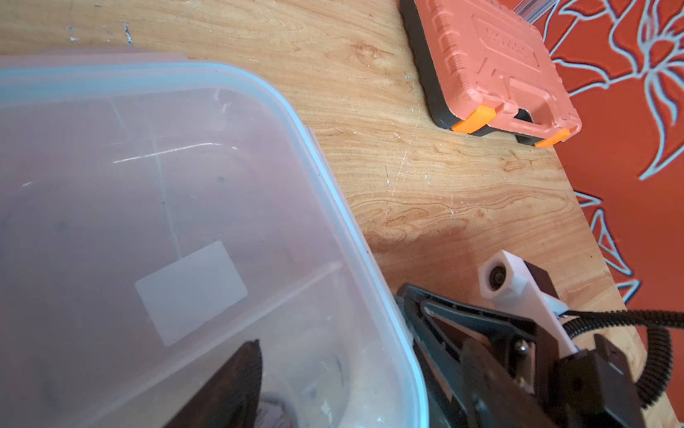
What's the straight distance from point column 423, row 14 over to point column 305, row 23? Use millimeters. 143 millimeters
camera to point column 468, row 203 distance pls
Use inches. 11.6 inches
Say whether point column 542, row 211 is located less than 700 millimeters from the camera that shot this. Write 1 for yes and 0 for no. 1
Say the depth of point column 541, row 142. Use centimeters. 38.5 centimeters
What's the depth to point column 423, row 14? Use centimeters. 30.3 centimeters
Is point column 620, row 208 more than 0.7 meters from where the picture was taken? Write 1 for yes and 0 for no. 0
